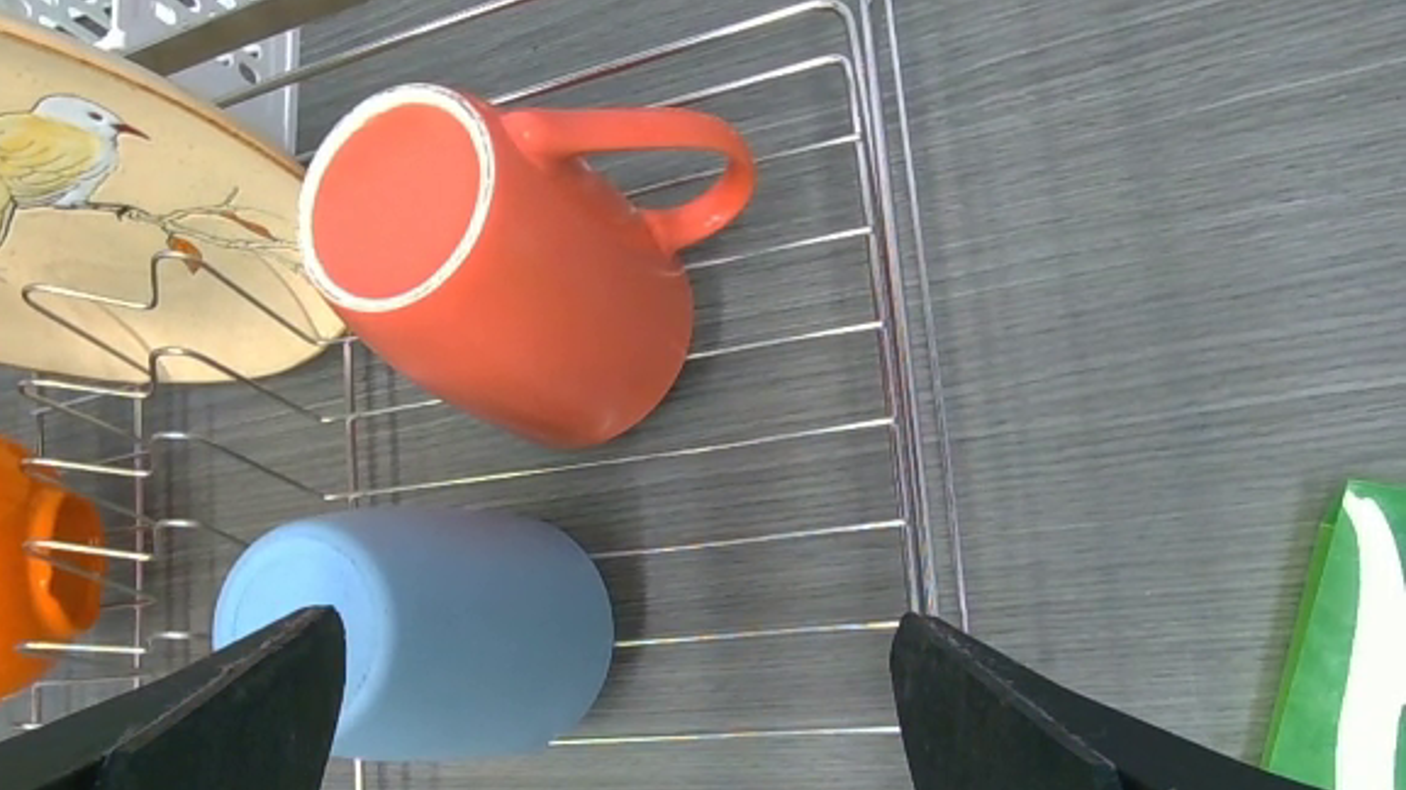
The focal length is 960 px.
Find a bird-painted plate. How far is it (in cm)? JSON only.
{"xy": [28, 169], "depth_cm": 28.6}
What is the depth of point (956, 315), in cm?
29.9
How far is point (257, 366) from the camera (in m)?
0.372
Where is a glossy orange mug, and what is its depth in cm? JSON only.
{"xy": [488, 264], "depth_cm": 21.8}
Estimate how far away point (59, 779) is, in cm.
7.9
